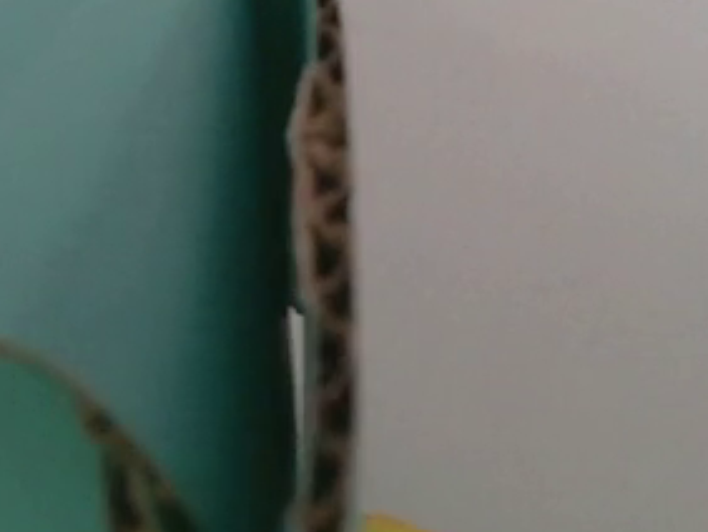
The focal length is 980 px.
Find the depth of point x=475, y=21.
Approx. 17.5 cm
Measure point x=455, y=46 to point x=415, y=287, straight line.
Approx. 4.5 cm
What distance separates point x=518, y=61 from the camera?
Approx. 17.3 cm
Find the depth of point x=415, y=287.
Approx. 16.2 cm
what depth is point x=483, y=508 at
Approx. 15.3 cm
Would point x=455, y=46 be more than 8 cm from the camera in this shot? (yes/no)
Yes
